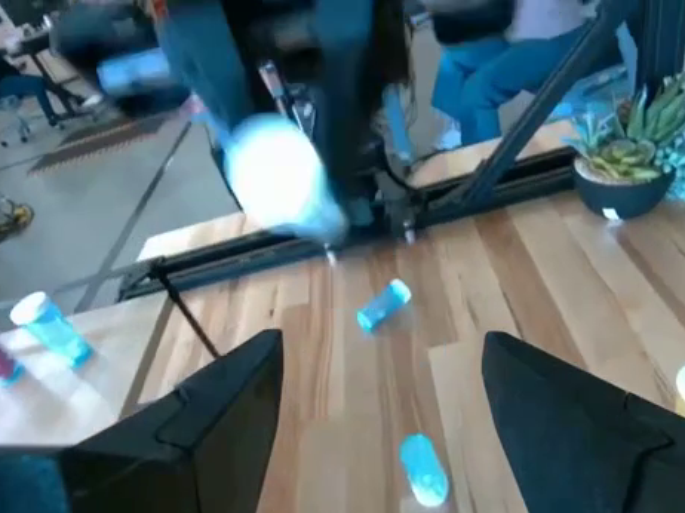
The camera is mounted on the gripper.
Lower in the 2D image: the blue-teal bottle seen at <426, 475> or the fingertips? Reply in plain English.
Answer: In the 2D image, the blue-teal bottle seen at <426, 475> appears lower than the fingertips.
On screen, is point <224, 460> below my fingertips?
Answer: Yes.
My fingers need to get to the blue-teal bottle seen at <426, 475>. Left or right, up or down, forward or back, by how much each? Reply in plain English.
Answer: Reaching the blue-teal bottle seen at <426, 475> means the fingers travel 4.5 cm to the right, 19.8 cm down and 17.5 cm forward.
